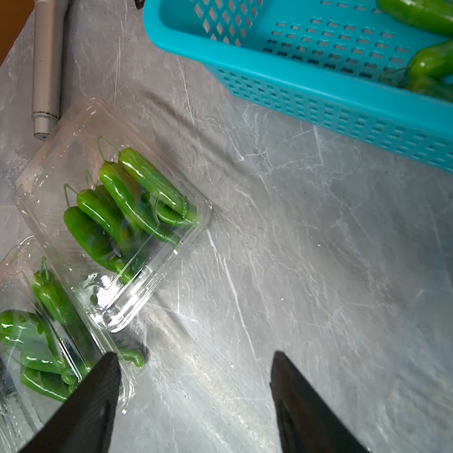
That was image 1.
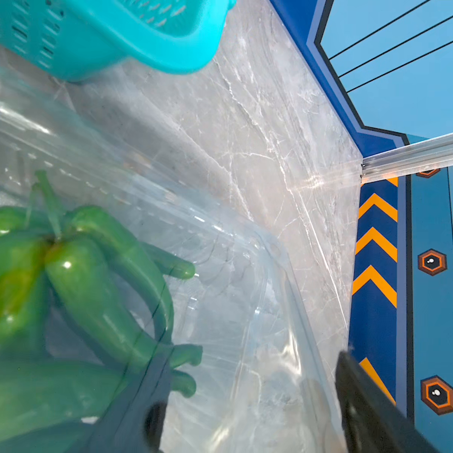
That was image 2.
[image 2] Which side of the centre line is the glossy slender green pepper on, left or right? left
